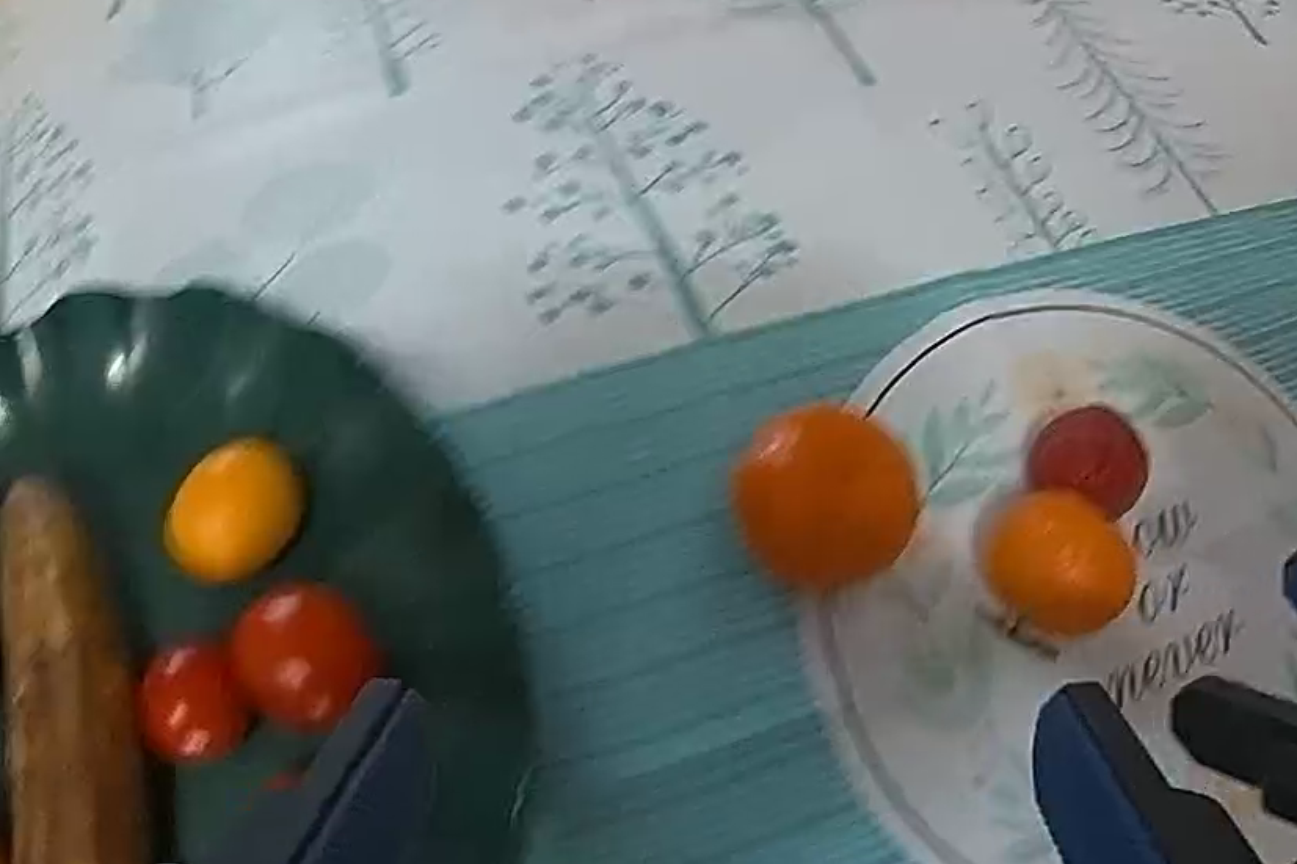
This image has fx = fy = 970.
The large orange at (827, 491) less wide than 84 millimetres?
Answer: yes
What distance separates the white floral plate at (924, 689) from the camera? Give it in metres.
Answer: Close to 0.24 metres.
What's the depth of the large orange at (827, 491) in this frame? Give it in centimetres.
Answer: Somewhere near 23 centimetres.
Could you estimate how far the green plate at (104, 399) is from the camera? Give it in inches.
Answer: About 9 inches from the camera.
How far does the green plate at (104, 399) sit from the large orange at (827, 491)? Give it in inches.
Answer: 8 inches or so.
